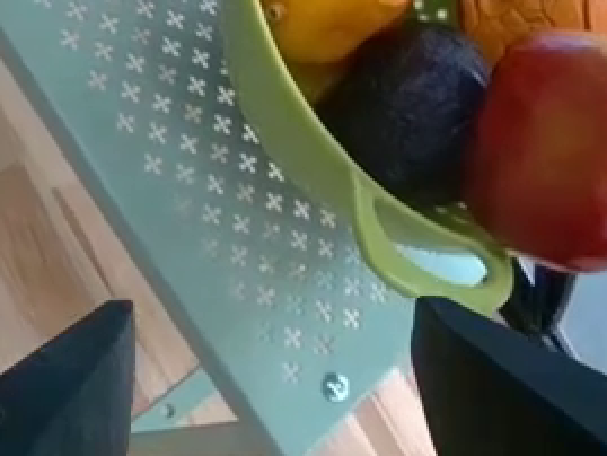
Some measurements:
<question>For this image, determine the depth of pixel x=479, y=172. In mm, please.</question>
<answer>Approximately 199 millimeters.</answer>
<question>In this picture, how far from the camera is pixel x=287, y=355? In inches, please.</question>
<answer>9.6 inches, roughly.</answer>
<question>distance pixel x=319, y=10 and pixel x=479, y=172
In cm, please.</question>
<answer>They're about 6.3 centimeters apart.</answer>
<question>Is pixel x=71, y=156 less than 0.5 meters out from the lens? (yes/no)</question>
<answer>yes</answer>
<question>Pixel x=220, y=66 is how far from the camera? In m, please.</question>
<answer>It's 0.259 meters away.</answer>
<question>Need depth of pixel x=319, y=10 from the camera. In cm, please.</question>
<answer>Around 20.6 centimeters.</answer>
